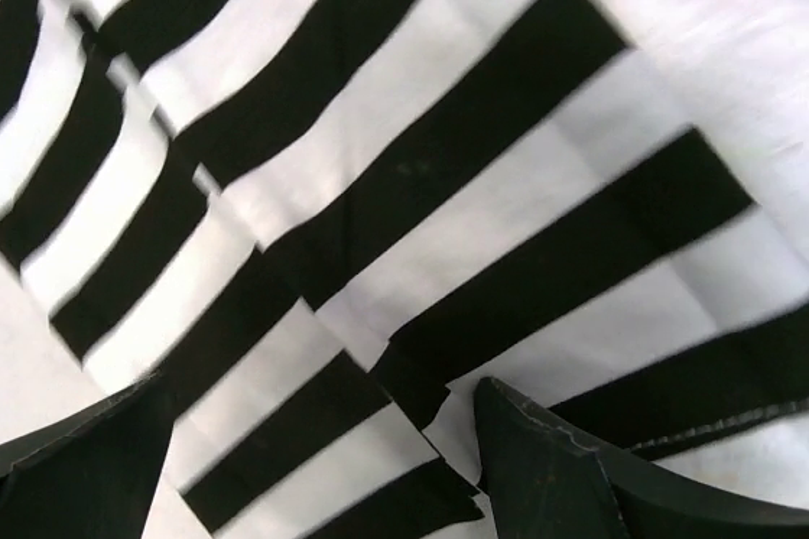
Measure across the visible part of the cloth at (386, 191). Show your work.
Physical span ≈ 16.7 cm
Edges: (154, 368), (610, 21)
Span in the image = √((610 − 154)² + (368 − 21)²) = 573 px
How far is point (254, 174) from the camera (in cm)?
15.8
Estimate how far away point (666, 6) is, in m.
0.11
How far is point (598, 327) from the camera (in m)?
0.13
